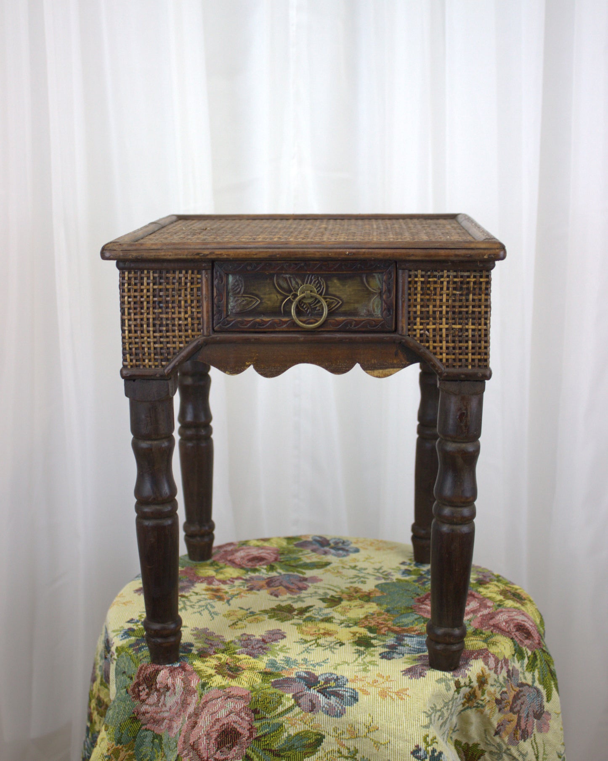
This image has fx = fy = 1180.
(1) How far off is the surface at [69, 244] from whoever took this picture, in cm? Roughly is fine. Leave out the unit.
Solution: 151
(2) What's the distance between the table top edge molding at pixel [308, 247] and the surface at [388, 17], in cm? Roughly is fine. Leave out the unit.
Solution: 60
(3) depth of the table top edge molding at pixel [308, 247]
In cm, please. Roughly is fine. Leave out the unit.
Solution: 107
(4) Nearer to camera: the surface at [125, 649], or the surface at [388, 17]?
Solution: surface at [125, 649]
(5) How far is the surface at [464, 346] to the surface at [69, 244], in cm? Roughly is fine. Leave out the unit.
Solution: 64
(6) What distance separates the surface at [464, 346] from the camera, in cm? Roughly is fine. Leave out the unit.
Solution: 109
